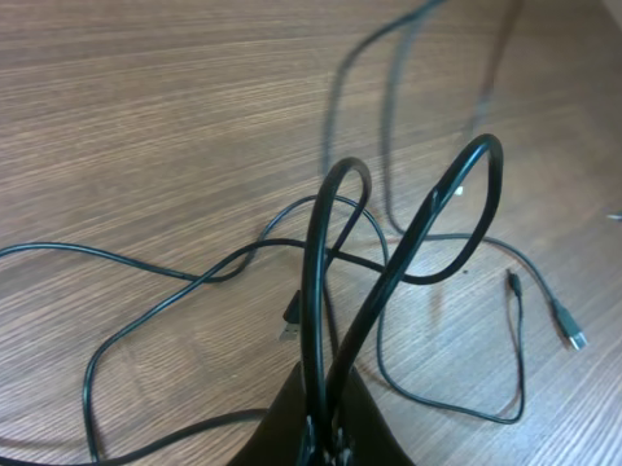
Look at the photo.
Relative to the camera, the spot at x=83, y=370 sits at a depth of 230 millimetres.
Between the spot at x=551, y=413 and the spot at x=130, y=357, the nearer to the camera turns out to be the spot at x=130, y=357.
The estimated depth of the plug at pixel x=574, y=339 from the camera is 391 millimetres.
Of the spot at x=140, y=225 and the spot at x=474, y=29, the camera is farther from the spot at x=474, y=29.
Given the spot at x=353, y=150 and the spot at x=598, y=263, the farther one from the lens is the spot at x=598, y=263.
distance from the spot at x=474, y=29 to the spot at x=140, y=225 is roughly 484 millimetres
